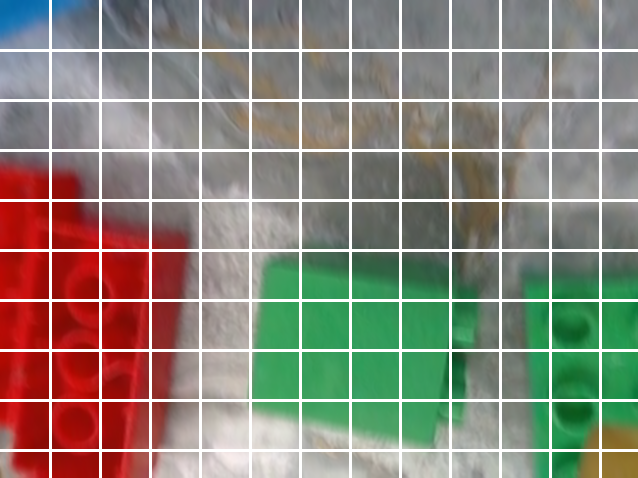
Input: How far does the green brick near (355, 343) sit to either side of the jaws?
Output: Around 13 mm to the right.
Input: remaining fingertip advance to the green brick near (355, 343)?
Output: Approximately 39 mm.
